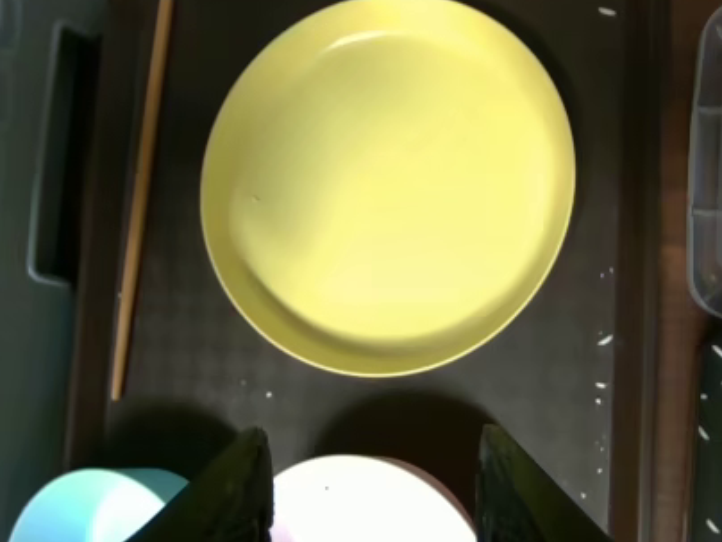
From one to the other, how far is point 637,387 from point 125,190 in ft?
0.955

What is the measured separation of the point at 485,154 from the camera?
0.278 meters

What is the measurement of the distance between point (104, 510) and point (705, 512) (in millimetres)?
297

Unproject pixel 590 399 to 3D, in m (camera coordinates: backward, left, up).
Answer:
(-0.257, -0.102, -0.057)

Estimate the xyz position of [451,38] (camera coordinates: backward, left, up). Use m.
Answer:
(-0.284, -0.045, 0.115)

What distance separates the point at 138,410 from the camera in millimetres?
329

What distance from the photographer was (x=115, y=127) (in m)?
0.347

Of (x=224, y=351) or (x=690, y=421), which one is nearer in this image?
(x=690, y=421)

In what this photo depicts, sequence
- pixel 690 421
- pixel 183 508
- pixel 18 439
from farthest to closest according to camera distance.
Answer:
pixel 18 439 → pixel 690 421 → pixel 183 508

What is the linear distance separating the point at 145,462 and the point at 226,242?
13.2cm

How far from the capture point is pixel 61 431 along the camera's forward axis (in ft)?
1.134

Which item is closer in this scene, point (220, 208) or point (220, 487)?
point (220, 487)

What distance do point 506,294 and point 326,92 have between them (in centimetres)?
14.0

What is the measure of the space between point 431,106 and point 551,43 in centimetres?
6.3

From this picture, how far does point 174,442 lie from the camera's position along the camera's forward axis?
320 millimetres

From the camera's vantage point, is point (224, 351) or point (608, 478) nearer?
point (608, 478)

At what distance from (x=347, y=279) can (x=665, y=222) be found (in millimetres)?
149

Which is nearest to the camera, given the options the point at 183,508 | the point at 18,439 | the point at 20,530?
the point at 183,508

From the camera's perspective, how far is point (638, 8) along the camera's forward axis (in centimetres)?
26.2

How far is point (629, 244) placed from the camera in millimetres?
257

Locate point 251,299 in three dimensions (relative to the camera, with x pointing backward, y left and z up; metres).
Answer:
(-0.299, 0.056, -0.015)

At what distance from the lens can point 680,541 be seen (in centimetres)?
24.3

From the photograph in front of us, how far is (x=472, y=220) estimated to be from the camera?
278mm
